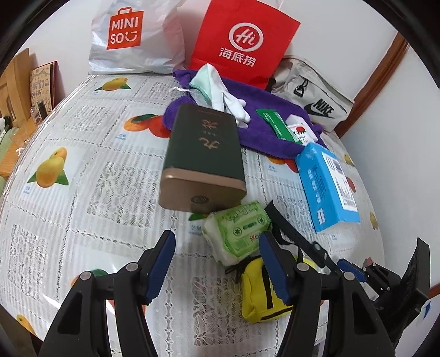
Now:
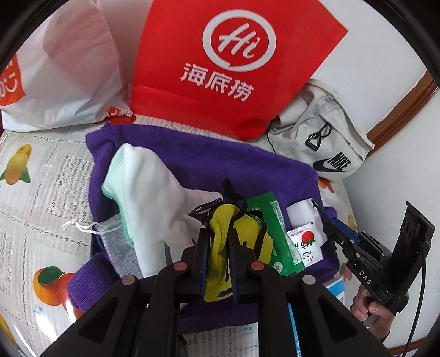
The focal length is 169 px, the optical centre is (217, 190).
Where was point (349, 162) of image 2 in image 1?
[332, 109]
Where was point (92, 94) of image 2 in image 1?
[172, 57]
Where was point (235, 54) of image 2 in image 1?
[244, 43]
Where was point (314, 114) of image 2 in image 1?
[295, 74]
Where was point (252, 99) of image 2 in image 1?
[256, 65]
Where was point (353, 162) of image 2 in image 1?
[336, 110]
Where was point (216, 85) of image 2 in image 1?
[236, 58]
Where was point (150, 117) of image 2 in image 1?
hidden
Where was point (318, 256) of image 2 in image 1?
[311, 141]
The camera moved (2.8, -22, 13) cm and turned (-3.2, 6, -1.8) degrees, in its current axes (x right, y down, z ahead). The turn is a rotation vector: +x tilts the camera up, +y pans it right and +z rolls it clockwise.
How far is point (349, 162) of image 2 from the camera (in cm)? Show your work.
In image 1: (332, 109)
Lens distortion: too large to triangulate
Estimated depth ≈ 32.0 cm
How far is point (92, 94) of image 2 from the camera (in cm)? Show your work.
In image 1: (172, 57)
Lens distortion: too large to triangulate
Estimated depth ≈ 14.0 cm
